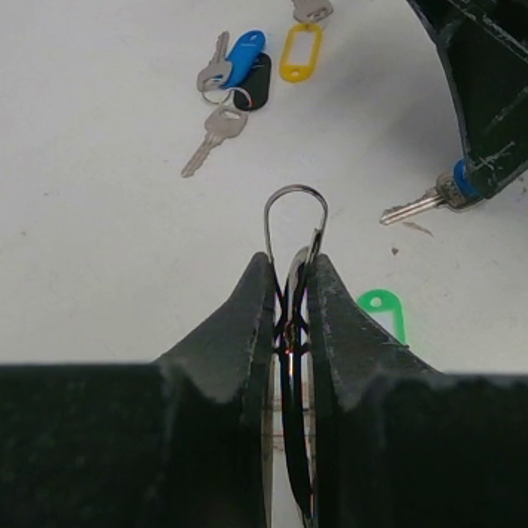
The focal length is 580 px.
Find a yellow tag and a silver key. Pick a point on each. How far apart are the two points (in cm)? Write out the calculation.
Yellow tag: pixel (292, 71), depth ~ 35.8 cm
Silver key: pixel (227, 122), depth ~ 34.5 cm
Gap in the image plane ~ 5.0 cm
Depth gap = 35.8 - 34.5 = 1.3 cm
Distance = sqrt(gap in the image plane**2 + depth gap**2) = sqrt(5.0**2 + 1.3**2) = 5.2 cm
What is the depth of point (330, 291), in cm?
11.3
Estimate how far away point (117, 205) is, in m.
0.329
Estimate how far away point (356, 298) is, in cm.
27.1
